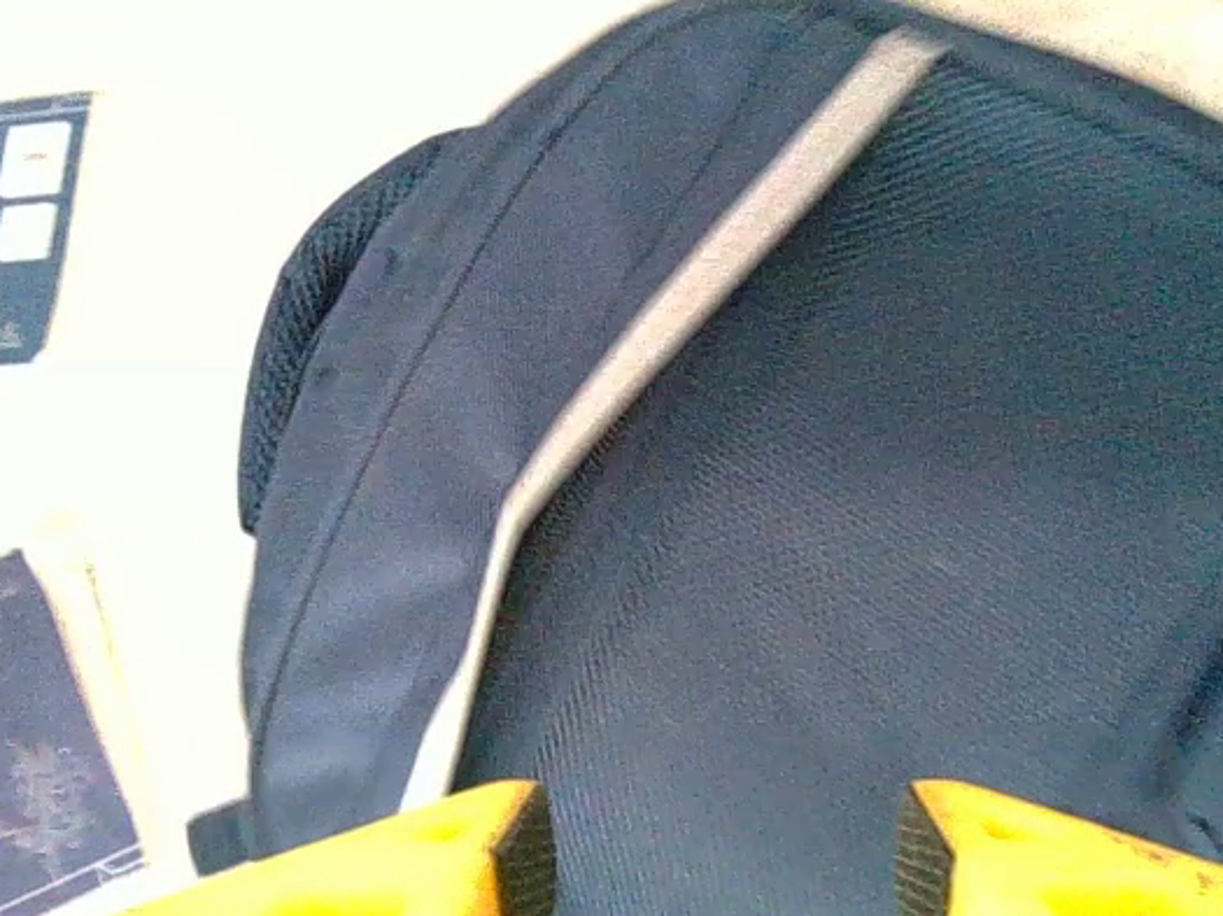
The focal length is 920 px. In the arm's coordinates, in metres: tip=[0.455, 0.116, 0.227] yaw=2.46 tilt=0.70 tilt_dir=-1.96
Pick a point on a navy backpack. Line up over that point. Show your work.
Navy backpack: at (851, 402)
Going straight down, the gripper lands at: (849, 742)
Offset right in the image ≈ 0.004 m
Offset up in the image ≈ 0.081 m
Image right, in the arm's axes = (cos(yaw), sin(yaw)) = (cos(2.46), sin(2.46)) = (-0.777, 0.630)
Image up, in the arm's axes = (-sin(yaw), cos(yaw)) = (-0.630, -0.777)
Move = offset right * image right + offset up * image up = 0.004 * (-0.777, 0.630) + 0.081 * (-0.630, -0.777) = (-0.054, -0.060) m
Target = tip + move = (0.455, 0.116) + (-0.054, -0.060) = (0.401, 0.056) m
Length of the move = sqrt((-0.054)^2 + (-0.060)^2) = 0.081 m
Lined up before the move (within 0.02 m)? 0.081 >= 0.02, so no
